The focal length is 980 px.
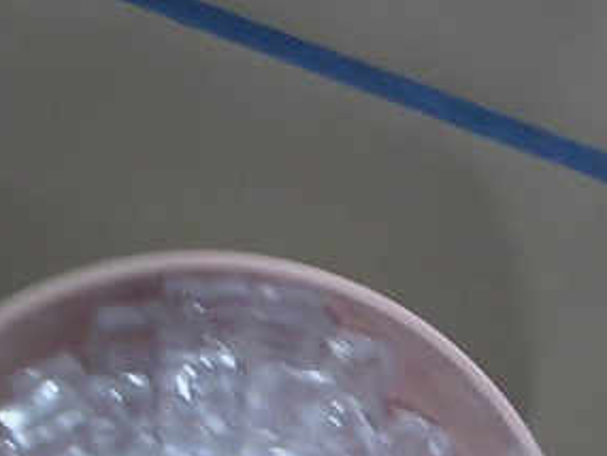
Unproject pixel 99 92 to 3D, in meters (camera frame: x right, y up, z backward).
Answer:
(-0.073, 0.048, -0.345)

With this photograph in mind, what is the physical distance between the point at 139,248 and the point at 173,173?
0.03 m

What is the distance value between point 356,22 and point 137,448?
0.16 meters

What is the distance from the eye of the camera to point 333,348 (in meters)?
0.30

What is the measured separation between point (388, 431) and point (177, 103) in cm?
13.2

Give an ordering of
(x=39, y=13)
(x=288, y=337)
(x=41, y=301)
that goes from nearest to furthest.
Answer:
(x=41, y=301)
(x=288, y=337)
(x=39, y=13)

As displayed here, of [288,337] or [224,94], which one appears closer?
[288,337]

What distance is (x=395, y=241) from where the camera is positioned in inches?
14.01

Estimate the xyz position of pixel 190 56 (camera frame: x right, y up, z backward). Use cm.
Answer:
(-4.0, 6.1, -34.5)

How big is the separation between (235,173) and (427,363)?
102 millimetres

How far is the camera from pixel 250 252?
0.35 m

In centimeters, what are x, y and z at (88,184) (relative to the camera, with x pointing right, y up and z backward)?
(-7.7, 1.5, -34.8)

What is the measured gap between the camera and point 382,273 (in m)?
0.36

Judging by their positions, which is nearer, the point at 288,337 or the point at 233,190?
the point at 288,337

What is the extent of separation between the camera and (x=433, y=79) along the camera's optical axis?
1.150ft

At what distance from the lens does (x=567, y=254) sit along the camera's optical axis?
35.9 centimetres

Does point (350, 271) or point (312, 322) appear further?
point (350, 271)

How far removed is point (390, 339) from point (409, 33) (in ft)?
0.38

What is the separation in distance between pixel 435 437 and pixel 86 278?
0.13 meters

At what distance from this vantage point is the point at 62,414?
0.996ft

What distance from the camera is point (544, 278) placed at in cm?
36.0

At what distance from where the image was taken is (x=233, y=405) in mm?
300

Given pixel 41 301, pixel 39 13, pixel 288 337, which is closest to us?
pixel 41 301
